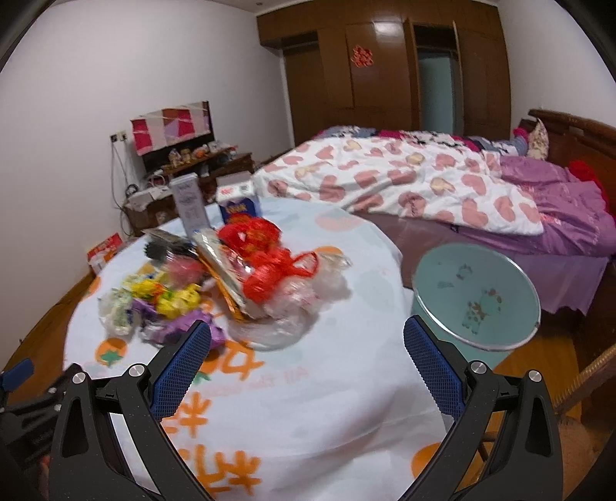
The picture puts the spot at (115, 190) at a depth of 1.52 m.
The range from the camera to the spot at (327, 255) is 0.28 m.
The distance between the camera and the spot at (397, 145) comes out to 1.12 m.
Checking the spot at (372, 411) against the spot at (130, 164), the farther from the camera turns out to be the spot at (130, 164).
